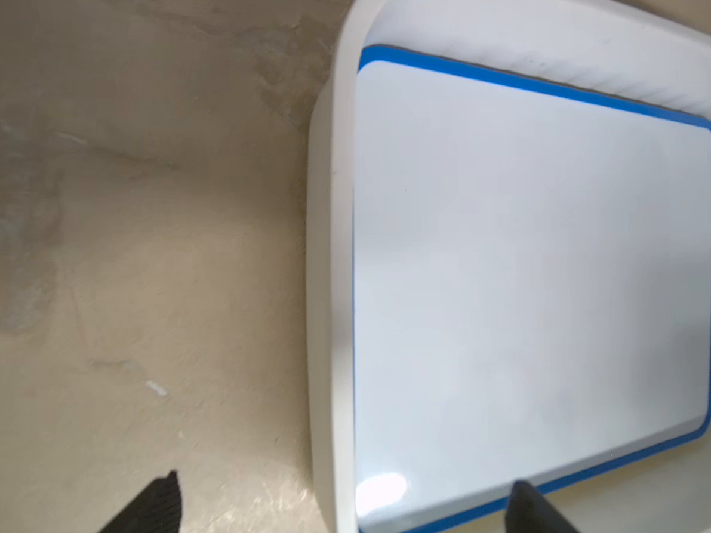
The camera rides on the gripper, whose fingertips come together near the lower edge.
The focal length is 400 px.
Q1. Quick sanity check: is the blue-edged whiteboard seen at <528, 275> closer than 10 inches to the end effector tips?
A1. yes

